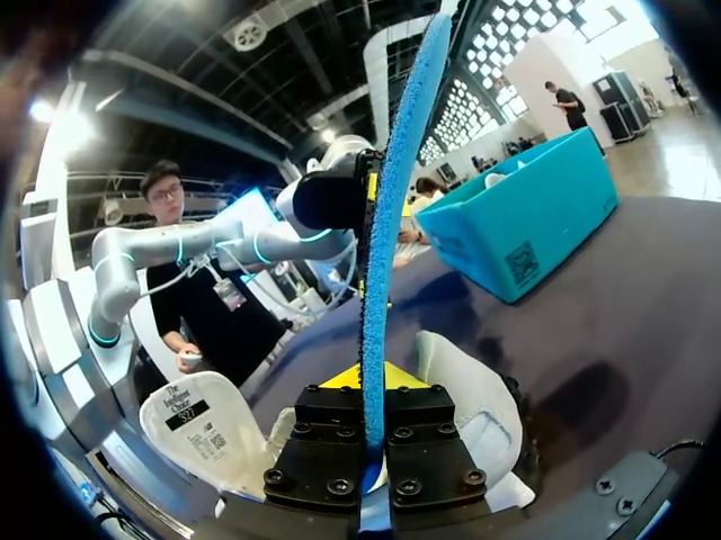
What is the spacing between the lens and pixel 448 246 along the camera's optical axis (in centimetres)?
42.0

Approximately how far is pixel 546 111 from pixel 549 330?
6246 millimetres

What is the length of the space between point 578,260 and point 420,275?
41.7cm

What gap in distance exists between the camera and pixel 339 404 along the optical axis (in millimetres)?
75

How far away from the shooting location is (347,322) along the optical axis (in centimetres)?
64.6

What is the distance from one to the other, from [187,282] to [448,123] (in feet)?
28.07

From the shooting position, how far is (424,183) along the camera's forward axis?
206.1 centimetres

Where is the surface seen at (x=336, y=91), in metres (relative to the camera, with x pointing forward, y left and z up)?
(4.696, 1.043, 4.787)

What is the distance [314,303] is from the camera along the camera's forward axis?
4.52m

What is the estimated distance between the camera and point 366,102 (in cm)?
547.7

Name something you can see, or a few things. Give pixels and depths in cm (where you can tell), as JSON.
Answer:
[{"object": "insole", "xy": [395, 201], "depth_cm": 6.0}, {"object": "shoe", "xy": [479, 410]}]

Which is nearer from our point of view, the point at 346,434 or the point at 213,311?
the point at 346,434

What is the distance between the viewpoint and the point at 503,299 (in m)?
0.28

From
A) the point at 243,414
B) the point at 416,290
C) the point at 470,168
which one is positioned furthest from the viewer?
the point at 470,168

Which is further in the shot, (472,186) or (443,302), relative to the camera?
(472,186)

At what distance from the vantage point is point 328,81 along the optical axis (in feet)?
13.84

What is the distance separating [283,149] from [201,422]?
7.37 metres

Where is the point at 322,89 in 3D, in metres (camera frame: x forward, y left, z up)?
(4.419, 1.336, 4.651)
